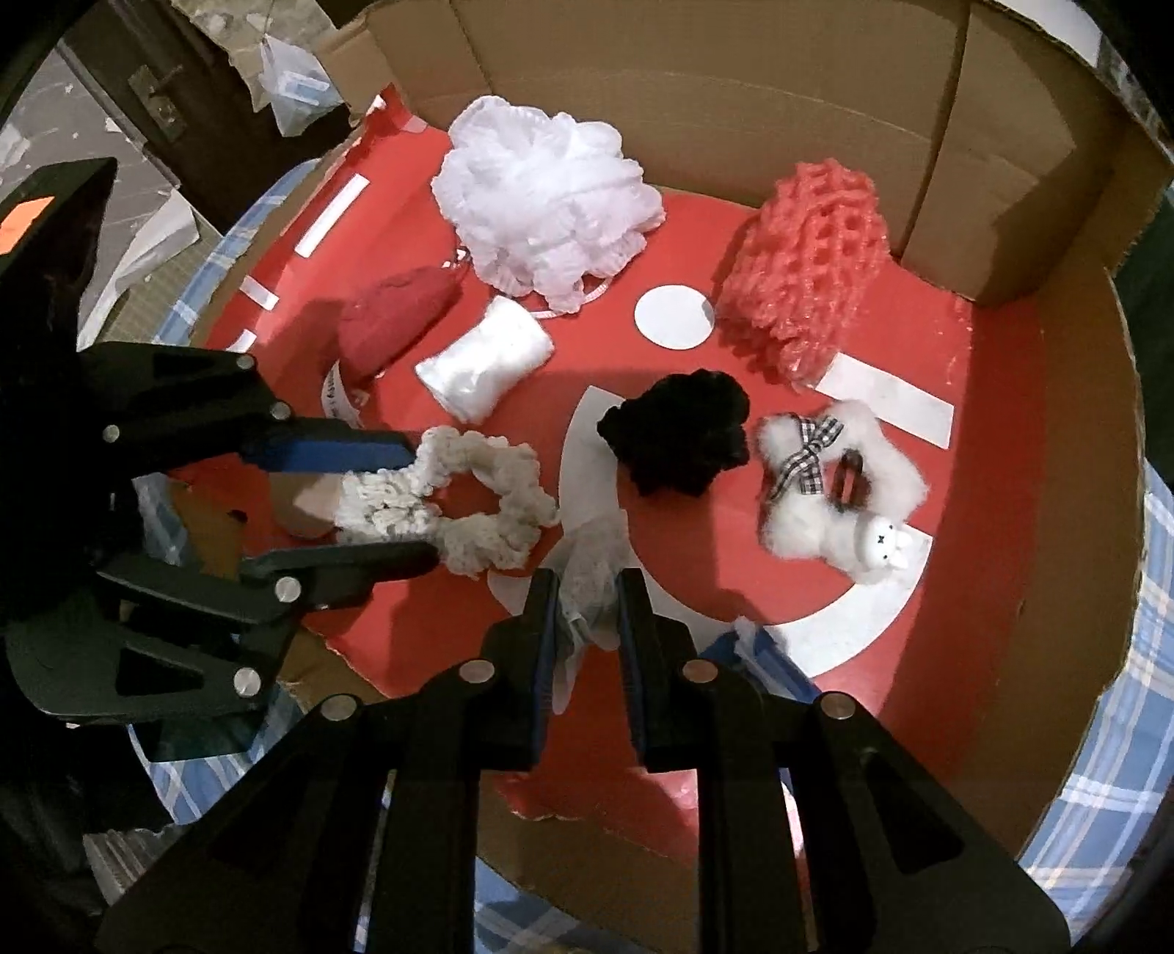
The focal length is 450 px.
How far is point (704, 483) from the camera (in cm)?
13.2
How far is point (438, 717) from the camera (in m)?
0.065
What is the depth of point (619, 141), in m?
0.147
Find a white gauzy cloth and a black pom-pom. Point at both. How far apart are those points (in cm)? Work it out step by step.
White gauzy cloth: pixel (544, 197), depth ≈ 13.2 cm
Black pom-pom: pixel (674, 435), depth ≈ 12.7 cm
Difference across the image ≈ 9.1 cm
Depth difference = 13.2 − 12.7 = 0.5 cm
Straight-line distance = √(difference across the image² + depth difference²) = √(9.1² + 0.5²) = 9.1 cm
